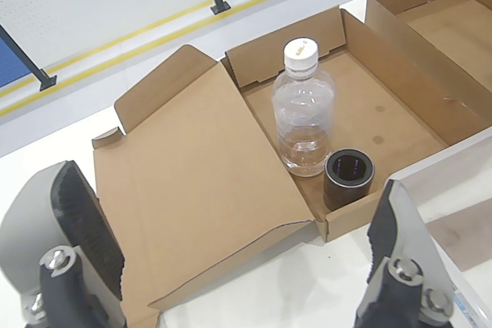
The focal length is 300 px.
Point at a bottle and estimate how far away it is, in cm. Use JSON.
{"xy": [303, 89], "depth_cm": 29.2}
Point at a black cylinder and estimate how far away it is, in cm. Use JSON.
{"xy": [347, 169], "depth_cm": 33.8}
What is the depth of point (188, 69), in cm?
47.7
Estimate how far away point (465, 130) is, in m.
0.342
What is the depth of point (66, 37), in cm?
214.9
